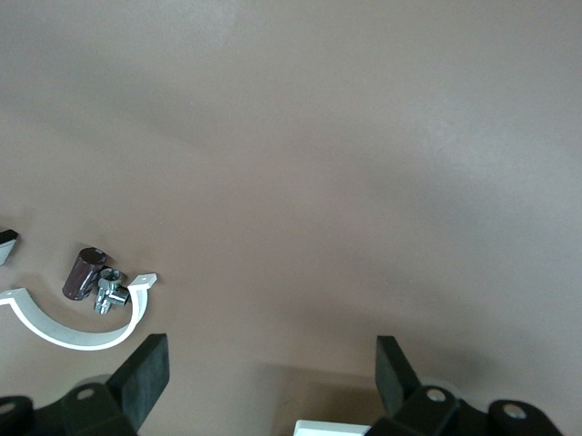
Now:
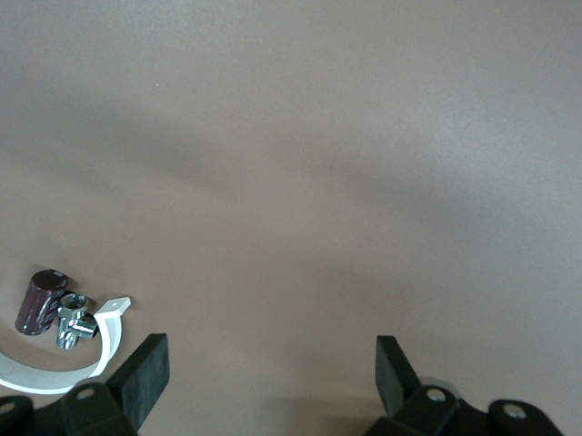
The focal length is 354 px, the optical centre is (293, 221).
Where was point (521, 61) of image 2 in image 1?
[485, 98]
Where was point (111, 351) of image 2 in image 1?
[138, 316]
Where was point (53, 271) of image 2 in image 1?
[94, 249]
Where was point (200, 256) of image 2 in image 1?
[216, 242]
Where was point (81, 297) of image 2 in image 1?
[116, 272]
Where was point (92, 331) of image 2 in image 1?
[124, 300]
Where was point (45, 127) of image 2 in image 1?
[97, 132]
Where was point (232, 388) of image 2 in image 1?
[236, 354]
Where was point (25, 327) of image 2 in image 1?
[70, 293]
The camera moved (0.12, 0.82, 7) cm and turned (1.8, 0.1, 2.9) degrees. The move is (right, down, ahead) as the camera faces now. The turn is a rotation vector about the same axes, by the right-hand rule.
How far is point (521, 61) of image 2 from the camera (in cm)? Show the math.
In image 1: (485, 98)
Lens distortion: small
Without the rotation = (485, 98) rotated by (-1.8, -0.1, -2.9) degrees = (476, 101)
Parallax in x = 476 - 521 = -45 px
Pixels from centre = 476 - 293 = 183 px
Depth = (focal length * move right - pixels from centre * move ahead) / parallax = (354 * 0.12 - 183 * 7) / (-45) = (42.48 - 1281) / (-45) = -1238.52 / (-45) = 27.5 cm
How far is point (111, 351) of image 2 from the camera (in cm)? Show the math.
In image 1: (138, 316)
Lens distortion: small
Without the rotation = (138, 316) rotated by (-1.8, -0.1, -2.9) degrees = (141, 336)
Parallax in x = 141 - 111 = 30 px
Pixels from centre = 141 - 293 = -152 px
Depth = (focal length * move right - pixels from centre * move ahead) / parallax = (354 * 0.12 - (-152) * 7) / 30 = (42.48 - (-1064)) / 30 = 1106.48 / 30 = 36.9 cm
